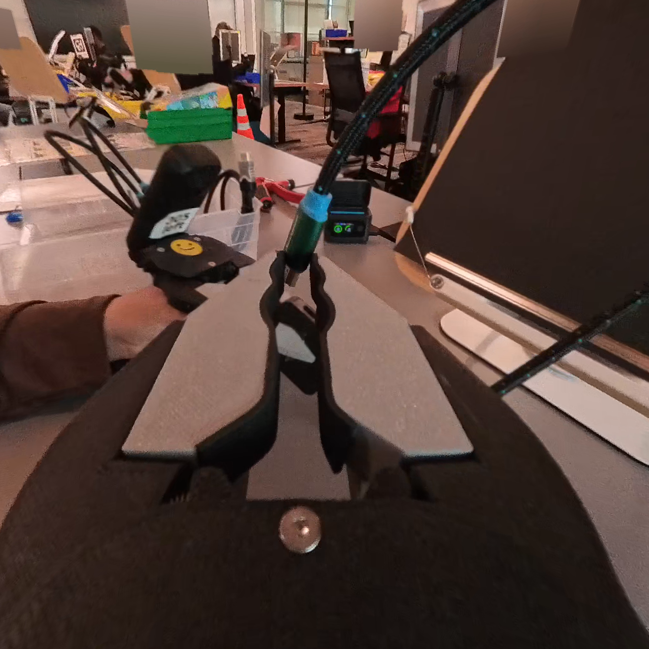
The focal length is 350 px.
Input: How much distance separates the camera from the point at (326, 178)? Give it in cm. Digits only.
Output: 11.3
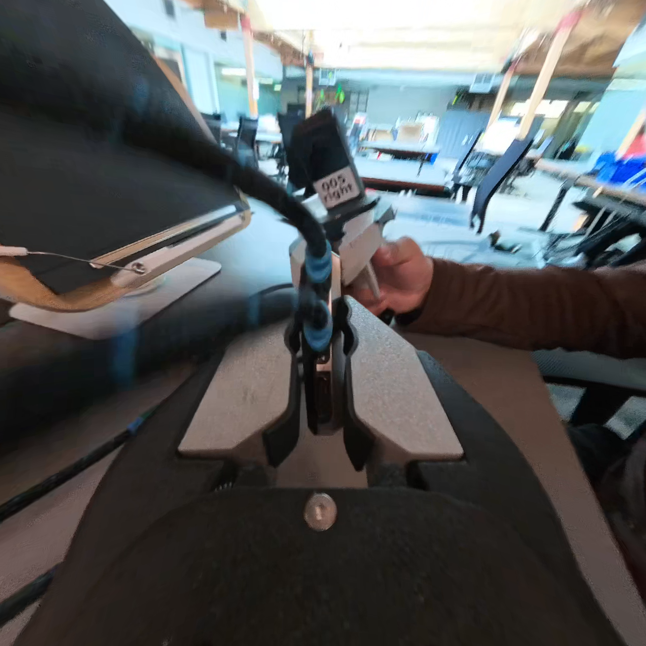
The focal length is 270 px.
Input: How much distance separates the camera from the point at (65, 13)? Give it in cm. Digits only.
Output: 27.5
